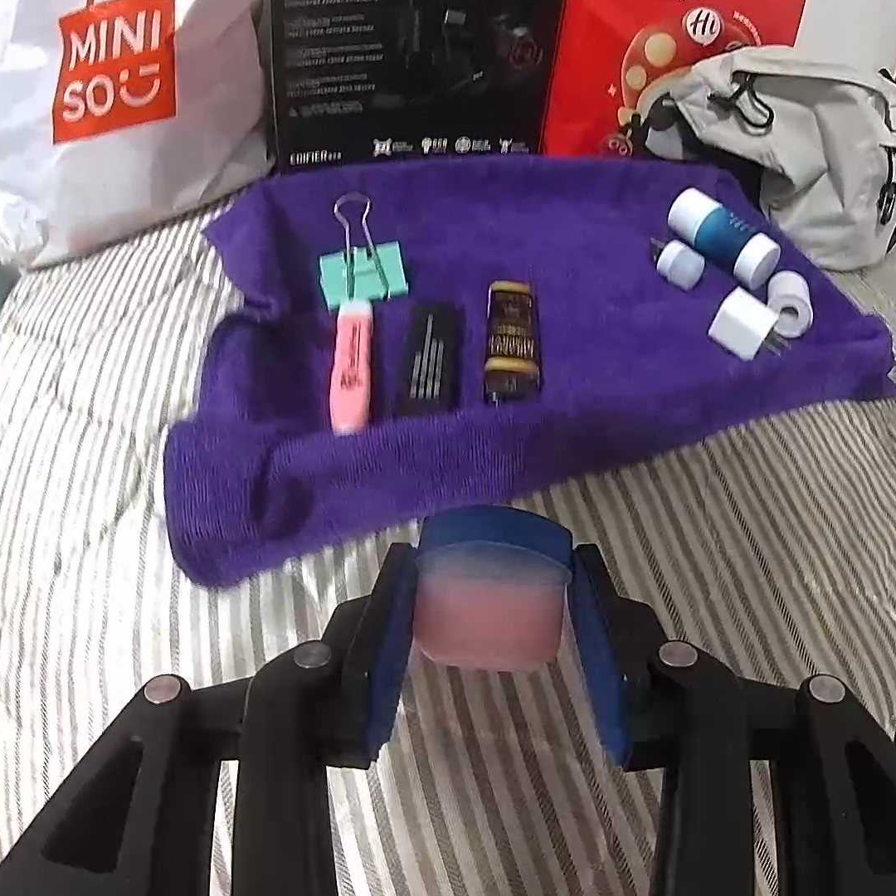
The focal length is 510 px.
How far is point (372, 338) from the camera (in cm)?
22.2
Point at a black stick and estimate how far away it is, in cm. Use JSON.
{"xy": [430, 358], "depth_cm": 20.9}
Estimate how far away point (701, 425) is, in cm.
20.8
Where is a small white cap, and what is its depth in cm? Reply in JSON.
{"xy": [679, 263], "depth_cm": 27.2}
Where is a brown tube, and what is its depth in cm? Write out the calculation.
Location: (511, 342)
Endpoints: (486, 342), (539, 342)
Size in the image = 539 - 486 = 53 px
Physical size: about 2.4 cm
Distance from the camera = focal length * physical size / size in the image = 510 * 2.4 / 53 = 23.1 cm
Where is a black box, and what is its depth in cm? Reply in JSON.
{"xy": [418, 26], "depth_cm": 27.2}
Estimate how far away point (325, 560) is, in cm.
16.7
